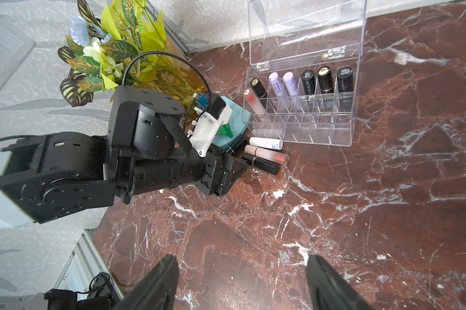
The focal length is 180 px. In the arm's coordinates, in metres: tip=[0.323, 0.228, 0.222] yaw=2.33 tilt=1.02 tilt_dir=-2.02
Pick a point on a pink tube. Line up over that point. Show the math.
Pink tube: at (278, 157)
Spot straight below the gripper: (316, 258)
Gap right in the image ≈ -0.038 m
Gap up in the image ≈ 0.155 m
Image right, in the arm's axes = (cos(yaw), sin(yaw)) = (cos(2.33), sin(2.33)) = (-0.688, 0.725)
Image up, in the arm's axes = (-sin(yaw), cos(yaw)) = (-0.725, -0.688)
Move = gap right × image right + gap up × image up = -0.038 × (-0.688, 0.725) + 0.155 × (-0.725, -0.688) = (-0.086, -0.134) m
Goal = tip + move = (0.323, 0.228) + (-0.086, -0.134) = (0.237, 0.094) m
Length of the move = √((-0.086)² + (-0.134)²) = 0.159 m
Lined up before moving (within 0.02 m)? 0.159 ≥ 0.02, so no
